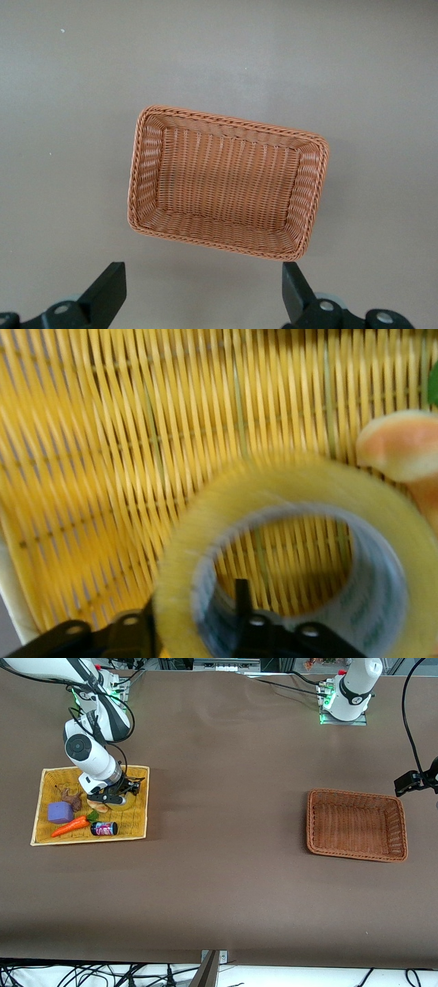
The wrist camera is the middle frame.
the point at (225,502)/the point at (115,582) closer to camera: The point at (225,502)
straight-line distance the point at (295,376) to the tape near (302,566): 9.8 cm
est. distance the point at (119,333) to the point at (225,502): 10.2 cm
the tape near (302,566) depth from viewpoint: 16.6 cm
the point at (105,640) depth estimate: 11.4 cm
distance from camera to the point at (57,449): 14.0 cm
more remote of the point at (295,376) and the point at (146,542): The point at (146,542)
lens-to-point at (119,333) distance: 14.4 cm
